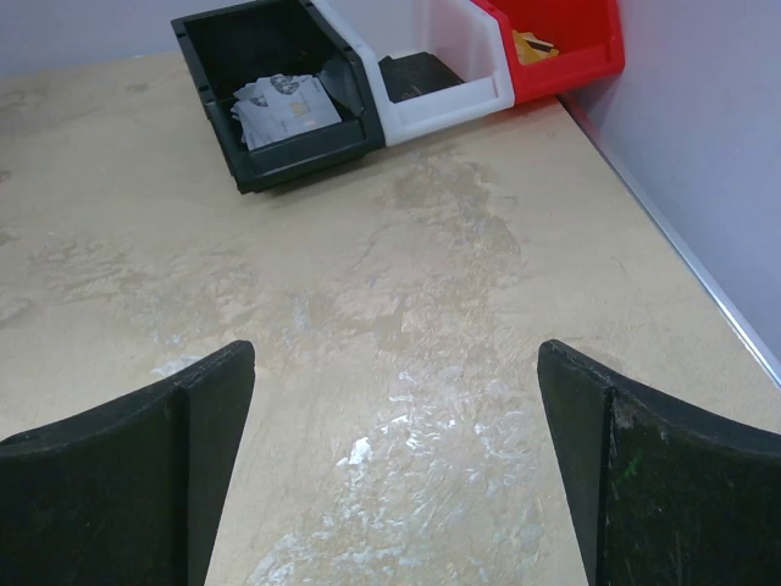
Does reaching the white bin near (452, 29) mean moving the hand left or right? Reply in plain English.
The white bin near (452, 29) lies to the gripper's right.

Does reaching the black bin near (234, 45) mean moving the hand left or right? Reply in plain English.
The black bin near (234, 45) lies to the gripper's left.

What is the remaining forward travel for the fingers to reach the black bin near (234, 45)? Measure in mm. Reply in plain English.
The axial distance from the jaws to the black bin near (234, 45) is 373 mm.

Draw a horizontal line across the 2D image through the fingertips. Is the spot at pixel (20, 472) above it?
No.

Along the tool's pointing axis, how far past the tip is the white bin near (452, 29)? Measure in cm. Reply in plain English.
Counting only the direction the gripper points, the white bin near (452, 29) is ahead of the jaw tips by 38.3 cm.

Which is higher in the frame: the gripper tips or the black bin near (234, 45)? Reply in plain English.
The black bin near (234, 45) is higher in the frame.

